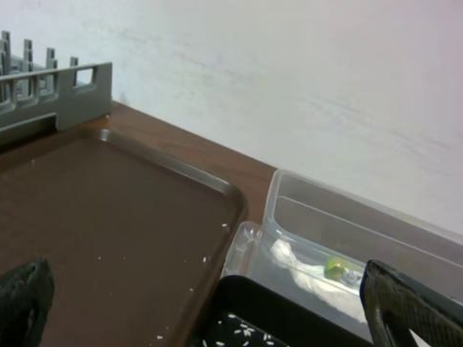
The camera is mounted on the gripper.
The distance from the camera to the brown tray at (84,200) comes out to 378mm.
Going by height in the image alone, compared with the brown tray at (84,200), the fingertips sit lower.
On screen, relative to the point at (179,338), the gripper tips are higher.
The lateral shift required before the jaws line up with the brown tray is 145mm to the left.
